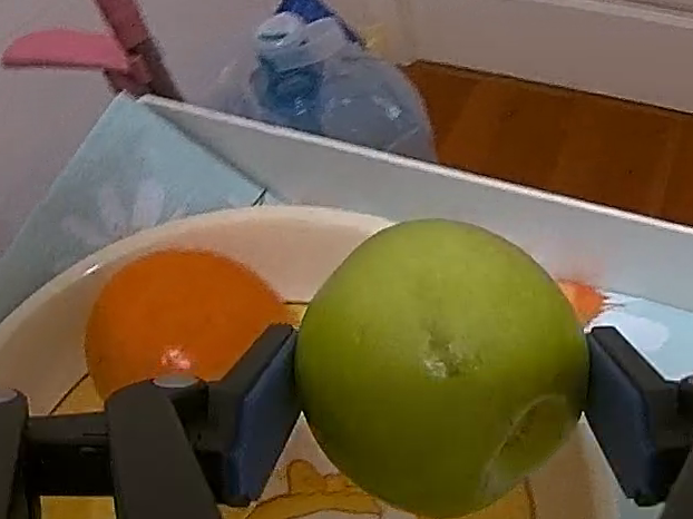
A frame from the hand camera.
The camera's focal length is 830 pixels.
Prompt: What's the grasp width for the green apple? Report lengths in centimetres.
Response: The green apple has a width of 4.5 cm.

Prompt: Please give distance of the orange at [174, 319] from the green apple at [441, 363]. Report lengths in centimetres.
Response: Between the orange and the green apple, the distance is 12.0 cm.

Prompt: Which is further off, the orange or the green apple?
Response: Comparing the orange with the green apple, the object at greater depth is the orange.

